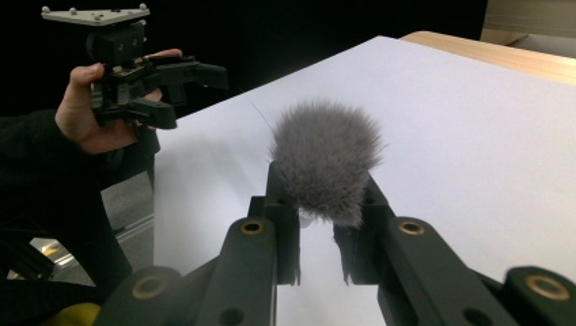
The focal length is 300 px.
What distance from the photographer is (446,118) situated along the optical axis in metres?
0.350

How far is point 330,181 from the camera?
0.240 ft

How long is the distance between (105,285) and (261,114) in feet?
1.241

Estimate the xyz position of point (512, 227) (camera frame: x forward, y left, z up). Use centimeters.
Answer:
(22.6, -17.4, -5.1)

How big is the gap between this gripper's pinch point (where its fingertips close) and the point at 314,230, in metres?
0.174

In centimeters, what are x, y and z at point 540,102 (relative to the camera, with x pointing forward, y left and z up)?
(32.8, -28.3, 6.7)

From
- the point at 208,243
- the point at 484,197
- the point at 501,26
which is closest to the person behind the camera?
the point at 484,197

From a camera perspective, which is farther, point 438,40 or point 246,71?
point 246,71

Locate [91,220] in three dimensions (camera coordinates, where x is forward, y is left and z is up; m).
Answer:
(0.441, 0.294, -0.088)

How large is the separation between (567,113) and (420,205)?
196 millimetres

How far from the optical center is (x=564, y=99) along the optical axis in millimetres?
320

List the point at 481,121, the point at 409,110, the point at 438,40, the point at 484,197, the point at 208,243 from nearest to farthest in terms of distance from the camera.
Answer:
the point at 484,197 → the point at 208,243 → the point at 481,121 → the point at 409,110 → the point at 438,40

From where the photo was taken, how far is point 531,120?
1.014ft

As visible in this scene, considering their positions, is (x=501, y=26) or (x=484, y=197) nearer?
(x=484, y=197)

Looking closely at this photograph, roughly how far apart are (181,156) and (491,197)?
0.395 m

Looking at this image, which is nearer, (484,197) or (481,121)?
(484,197)

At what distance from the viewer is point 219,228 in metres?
0.310

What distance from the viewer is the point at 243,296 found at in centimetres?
4.9

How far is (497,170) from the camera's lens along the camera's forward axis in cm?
27.1

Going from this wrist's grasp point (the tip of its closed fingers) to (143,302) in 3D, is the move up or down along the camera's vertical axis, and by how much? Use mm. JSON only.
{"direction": "down", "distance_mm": 18}

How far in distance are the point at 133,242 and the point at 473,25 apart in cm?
172.3

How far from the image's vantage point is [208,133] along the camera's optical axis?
1.596 feet

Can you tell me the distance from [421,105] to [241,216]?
27.0cm

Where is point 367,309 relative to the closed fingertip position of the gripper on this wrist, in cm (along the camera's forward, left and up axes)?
(9.6, -4.8, -9.8)

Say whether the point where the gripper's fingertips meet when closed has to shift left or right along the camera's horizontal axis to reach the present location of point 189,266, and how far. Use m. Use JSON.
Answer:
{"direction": "left", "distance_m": 0.102}

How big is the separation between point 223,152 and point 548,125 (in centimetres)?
37.9

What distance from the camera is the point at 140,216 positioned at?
1.482m
